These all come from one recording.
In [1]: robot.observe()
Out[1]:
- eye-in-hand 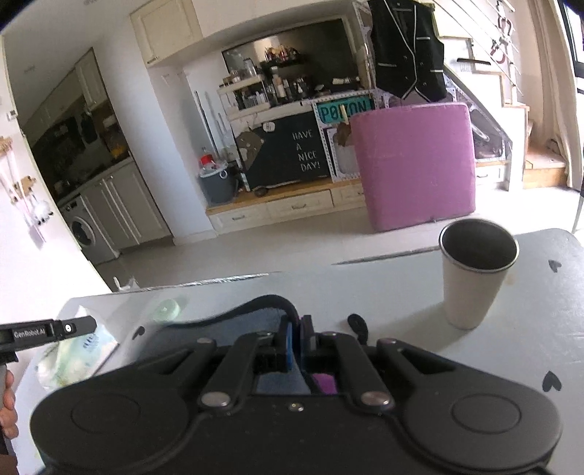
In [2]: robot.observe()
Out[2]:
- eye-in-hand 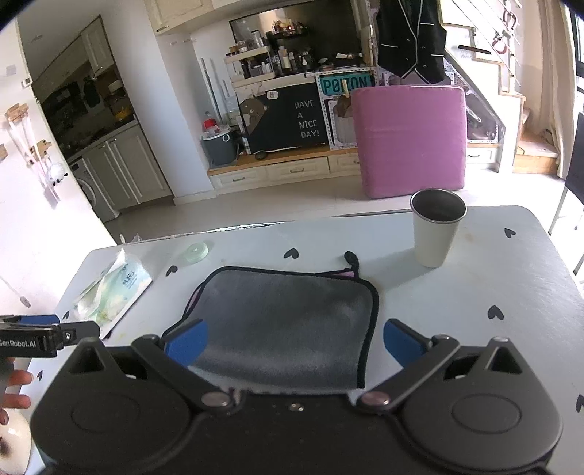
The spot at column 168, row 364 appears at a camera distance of 0.07m.
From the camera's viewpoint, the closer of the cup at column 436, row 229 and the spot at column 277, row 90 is the cup at column 436, row 229.
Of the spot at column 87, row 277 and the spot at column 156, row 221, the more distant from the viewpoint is the spot at column 156, row 221.
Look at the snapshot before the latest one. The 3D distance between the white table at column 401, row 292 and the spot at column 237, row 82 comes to 1.84m.
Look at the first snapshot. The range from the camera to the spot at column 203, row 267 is 1.90m.
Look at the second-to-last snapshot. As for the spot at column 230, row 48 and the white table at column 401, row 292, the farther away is the spot at column 230, row 48.
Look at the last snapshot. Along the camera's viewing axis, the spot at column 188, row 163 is 2.08m out.
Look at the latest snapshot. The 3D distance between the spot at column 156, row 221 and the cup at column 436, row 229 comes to 2.42m.
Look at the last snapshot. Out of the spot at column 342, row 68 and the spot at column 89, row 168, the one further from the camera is the spot at column 89, row 168.
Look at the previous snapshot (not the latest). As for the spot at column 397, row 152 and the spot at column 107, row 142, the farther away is the spot at column 107, row 142.
